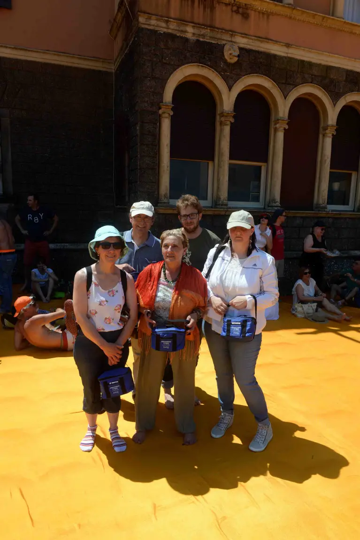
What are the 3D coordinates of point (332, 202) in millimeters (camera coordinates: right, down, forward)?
(4009, -1776, 9828)

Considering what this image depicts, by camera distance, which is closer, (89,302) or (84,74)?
(89,302)

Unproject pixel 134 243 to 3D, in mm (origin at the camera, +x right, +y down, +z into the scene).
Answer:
(-411, -242, 3396)

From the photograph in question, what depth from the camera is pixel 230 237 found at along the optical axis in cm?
300

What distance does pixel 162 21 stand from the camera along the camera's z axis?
7055 mm

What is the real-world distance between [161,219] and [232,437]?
5071mm

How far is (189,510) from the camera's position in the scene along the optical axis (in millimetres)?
2400

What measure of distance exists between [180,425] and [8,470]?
4.39 ft

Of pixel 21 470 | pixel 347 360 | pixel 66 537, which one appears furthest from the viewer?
pixel 347 360

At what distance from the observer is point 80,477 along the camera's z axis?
2672 mm

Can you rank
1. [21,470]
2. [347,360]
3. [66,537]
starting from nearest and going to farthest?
[66,537], [21,470], [347,360]

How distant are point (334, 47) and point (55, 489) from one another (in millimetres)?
10235

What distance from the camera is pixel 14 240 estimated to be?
8.83 m

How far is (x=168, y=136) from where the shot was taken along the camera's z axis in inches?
294

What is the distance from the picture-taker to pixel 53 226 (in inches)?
327

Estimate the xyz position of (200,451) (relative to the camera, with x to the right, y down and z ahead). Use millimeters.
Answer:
(164, 1481, 3035)

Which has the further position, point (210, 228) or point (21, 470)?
point (210, 228)

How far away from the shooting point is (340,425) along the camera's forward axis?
3.48 meters

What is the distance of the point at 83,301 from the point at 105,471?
1.27m

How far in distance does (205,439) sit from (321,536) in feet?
3.85

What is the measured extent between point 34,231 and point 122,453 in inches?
235

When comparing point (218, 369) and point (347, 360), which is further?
point (347, 360)

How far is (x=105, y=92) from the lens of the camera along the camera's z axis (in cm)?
903
